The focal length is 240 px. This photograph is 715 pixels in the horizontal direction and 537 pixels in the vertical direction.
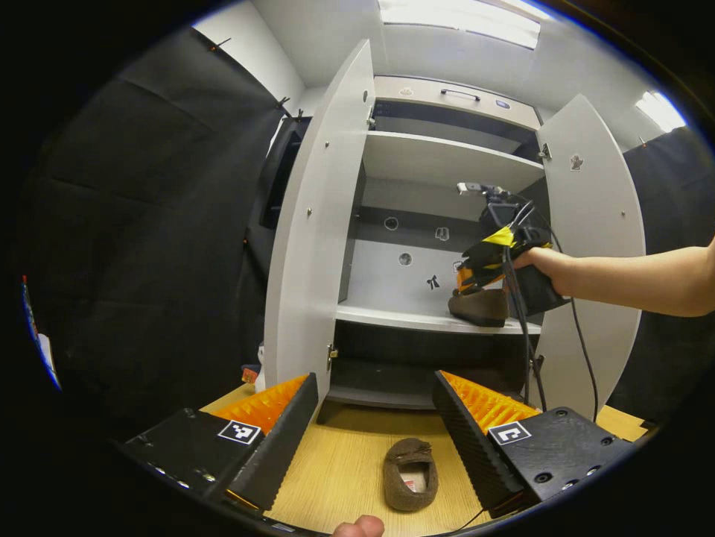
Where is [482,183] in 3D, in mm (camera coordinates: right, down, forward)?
(354, -282, 574)

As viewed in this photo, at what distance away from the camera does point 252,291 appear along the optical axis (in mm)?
904

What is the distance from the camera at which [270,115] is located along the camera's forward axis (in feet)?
2.947

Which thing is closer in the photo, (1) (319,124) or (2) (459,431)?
(2) (459,431)

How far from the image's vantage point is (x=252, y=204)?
89.6 cm

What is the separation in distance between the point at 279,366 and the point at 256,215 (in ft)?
2.840

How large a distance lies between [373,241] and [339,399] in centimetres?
49.5

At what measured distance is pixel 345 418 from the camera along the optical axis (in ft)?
1.490

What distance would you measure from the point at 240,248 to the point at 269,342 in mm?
803

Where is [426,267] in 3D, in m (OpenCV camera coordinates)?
(0.202, -0.004, 0.680)

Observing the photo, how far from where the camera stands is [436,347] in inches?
24.07

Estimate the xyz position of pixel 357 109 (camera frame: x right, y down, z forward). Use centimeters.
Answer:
(-0.9, -30.0, 31.4)

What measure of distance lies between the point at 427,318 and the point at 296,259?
1.086 ft

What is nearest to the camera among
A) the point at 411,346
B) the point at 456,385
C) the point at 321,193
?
the point at 456,385

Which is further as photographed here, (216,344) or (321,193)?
(216,344)

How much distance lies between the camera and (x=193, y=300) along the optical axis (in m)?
0.663

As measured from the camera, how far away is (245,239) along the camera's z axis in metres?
0.873

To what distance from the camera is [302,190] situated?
0.612 feet

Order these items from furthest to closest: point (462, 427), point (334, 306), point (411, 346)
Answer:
point (411, 346) > point (334, 306) > point (462, 427)

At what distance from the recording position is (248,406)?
3.58 inches

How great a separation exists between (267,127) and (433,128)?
80.4 cm

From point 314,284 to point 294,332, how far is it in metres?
0.073

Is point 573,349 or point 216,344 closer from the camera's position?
point 573,349
